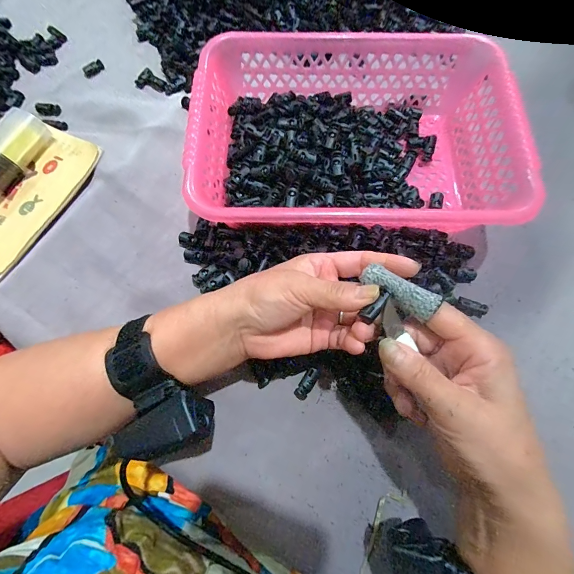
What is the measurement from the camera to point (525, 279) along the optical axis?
33.1 cm

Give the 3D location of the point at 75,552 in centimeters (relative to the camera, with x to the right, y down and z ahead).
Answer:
(-13.5, 17.0, 20.5)

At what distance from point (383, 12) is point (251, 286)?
0.445m

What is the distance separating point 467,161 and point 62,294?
0.445m

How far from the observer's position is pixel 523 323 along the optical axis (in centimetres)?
31.1

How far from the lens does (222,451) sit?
27.6cm

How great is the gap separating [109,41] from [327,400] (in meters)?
0.567

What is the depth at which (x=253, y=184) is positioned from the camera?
1.022ft

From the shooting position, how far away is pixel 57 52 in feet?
1.483

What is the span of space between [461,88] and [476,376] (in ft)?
1.081

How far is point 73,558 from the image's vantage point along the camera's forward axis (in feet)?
0.650

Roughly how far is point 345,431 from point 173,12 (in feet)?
1.882

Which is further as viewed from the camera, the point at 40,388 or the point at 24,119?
the point at 24,119

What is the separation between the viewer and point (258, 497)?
266 millimetres

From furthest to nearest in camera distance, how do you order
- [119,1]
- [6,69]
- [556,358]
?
[119,1]
[6,69]
[556,358]

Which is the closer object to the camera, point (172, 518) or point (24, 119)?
point (172, 518)

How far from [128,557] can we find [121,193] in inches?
13.04

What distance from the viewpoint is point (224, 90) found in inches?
13.75

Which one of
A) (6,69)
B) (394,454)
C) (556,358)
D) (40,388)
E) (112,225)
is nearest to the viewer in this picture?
(40,388)

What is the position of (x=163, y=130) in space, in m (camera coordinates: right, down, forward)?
(-0.154, -0.195, 0.397)

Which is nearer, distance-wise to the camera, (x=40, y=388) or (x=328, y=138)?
(x=40, y=388)

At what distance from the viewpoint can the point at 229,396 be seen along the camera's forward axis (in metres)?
0.288

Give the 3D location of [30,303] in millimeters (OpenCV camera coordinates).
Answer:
(-256, 16, 319)
